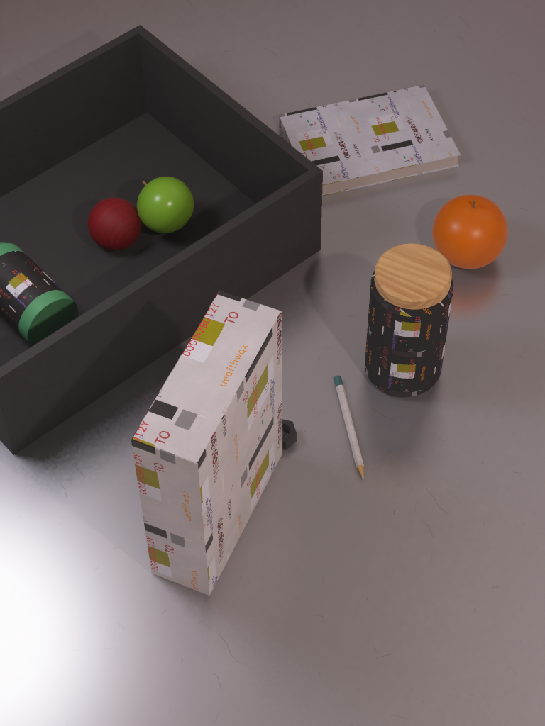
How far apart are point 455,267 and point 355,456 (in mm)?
269

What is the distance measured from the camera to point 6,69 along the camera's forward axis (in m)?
1.709

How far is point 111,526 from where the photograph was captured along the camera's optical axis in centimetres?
132.8

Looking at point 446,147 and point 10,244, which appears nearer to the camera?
point 10,244

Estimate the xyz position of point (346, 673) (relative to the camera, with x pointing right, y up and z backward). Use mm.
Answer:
(64, -270, -1237)

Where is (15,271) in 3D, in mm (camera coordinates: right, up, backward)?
(-258, 92, -1431)

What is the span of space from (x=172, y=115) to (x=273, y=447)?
46.9 cm

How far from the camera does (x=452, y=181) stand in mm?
1592

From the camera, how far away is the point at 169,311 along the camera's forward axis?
1.406m

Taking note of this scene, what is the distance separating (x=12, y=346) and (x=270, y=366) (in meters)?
0.349

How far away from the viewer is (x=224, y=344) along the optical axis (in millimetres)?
1179

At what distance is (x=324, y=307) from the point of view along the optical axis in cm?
148.4

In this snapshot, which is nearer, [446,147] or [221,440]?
[221,440]

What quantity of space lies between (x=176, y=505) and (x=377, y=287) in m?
0.292

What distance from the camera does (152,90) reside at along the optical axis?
5.298 ft

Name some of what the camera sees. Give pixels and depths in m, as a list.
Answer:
- box [211, 441]: 1.125 m
- ball [114, 224]: 1.487 m

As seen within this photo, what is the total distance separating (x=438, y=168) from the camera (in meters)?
1.601

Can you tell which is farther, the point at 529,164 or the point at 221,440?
the point at 529,164
